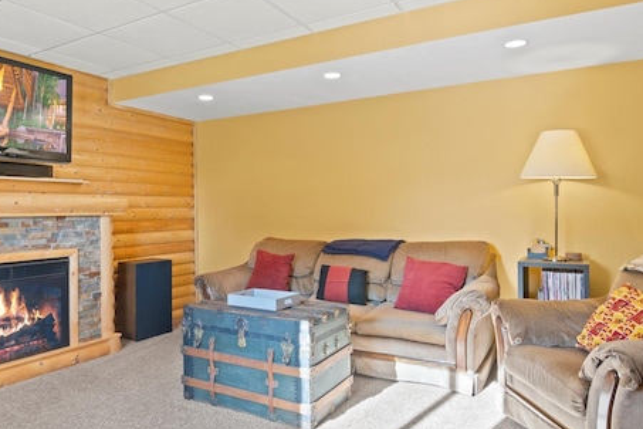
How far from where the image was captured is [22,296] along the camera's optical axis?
3409 mm

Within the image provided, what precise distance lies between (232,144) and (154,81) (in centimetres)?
127

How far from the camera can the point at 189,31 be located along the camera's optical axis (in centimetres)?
334

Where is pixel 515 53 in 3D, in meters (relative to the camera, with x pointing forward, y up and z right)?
(3.31, 1.10, 1.32)

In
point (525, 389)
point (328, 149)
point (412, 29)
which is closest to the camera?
point (525, 389)

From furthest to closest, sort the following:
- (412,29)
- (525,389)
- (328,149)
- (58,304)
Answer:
(328,149) → (58,304) → (412,29) → (525,389)

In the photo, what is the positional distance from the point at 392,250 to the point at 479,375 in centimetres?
131

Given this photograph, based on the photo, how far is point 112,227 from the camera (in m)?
4.41

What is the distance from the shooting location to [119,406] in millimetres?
2893

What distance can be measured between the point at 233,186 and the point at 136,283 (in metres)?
1.55

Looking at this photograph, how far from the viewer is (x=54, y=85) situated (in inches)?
151

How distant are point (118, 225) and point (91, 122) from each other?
1001 millimetres

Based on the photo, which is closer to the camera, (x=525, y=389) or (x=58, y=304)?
(x=525, y=389)

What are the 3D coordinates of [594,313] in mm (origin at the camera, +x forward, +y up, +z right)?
(2715, -547, 1504)

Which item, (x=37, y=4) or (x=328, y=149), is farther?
(x=328, y=149)

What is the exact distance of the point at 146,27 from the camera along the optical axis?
3240 millimetres

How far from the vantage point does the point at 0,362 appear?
3244 millimetres

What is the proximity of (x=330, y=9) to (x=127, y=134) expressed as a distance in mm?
2676

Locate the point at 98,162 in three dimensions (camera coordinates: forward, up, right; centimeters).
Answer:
(439, 49, -211)

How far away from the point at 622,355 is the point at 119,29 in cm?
345

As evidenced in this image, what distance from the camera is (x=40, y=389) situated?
316 centimetres

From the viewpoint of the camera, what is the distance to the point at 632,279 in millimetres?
2838
